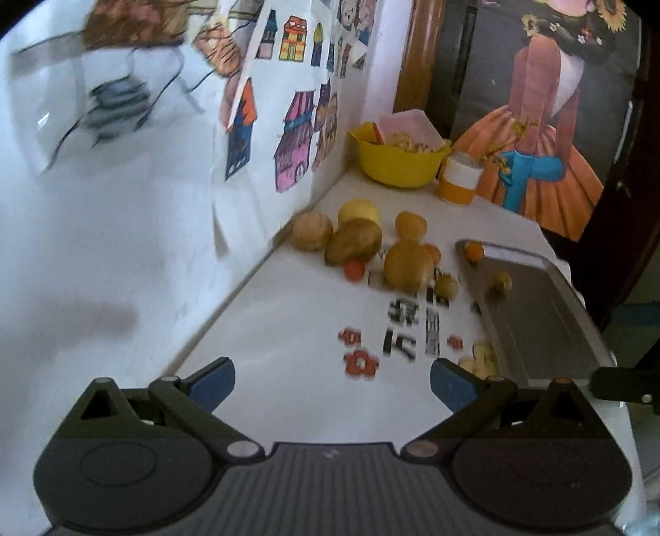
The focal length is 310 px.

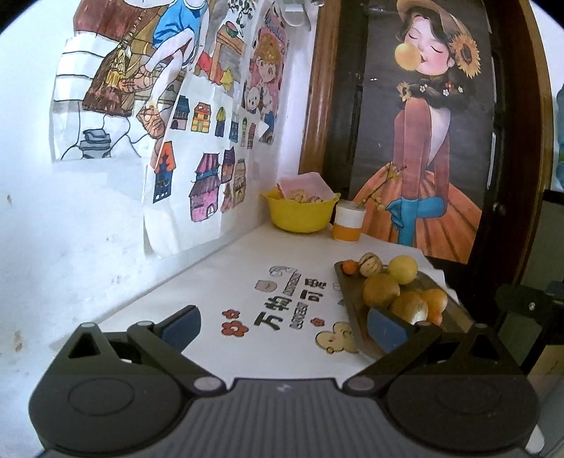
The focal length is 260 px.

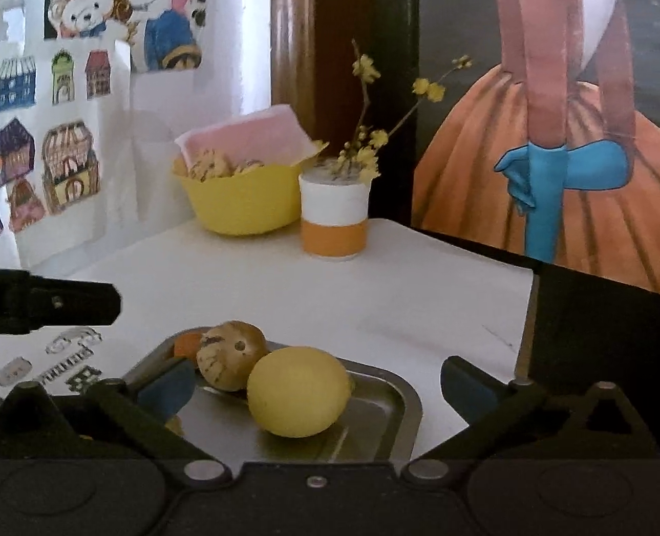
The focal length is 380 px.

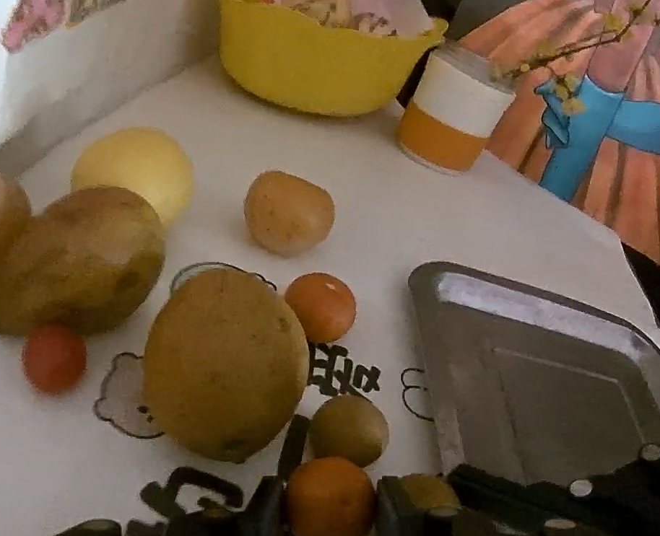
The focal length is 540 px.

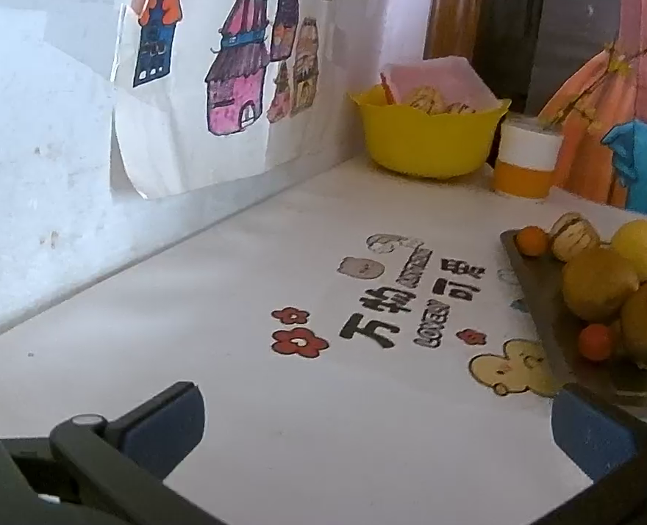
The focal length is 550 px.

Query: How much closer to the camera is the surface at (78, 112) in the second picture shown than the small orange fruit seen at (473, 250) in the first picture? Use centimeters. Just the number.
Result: 25.6
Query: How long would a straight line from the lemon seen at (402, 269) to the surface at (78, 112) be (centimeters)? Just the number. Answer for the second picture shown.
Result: 51.6
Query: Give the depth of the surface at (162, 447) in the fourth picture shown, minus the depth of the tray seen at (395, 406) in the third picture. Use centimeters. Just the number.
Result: -6.8
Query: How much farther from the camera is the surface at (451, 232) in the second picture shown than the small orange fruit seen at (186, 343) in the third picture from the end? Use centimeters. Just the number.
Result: 66.0
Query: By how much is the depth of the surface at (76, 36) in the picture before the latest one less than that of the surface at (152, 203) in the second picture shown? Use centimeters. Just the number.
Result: 5.0
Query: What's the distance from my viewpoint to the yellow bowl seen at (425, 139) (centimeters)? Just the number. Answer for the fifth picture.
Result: 64.1
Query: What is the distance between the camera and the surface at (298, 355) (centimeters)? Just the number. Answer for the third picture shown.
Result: 21.7
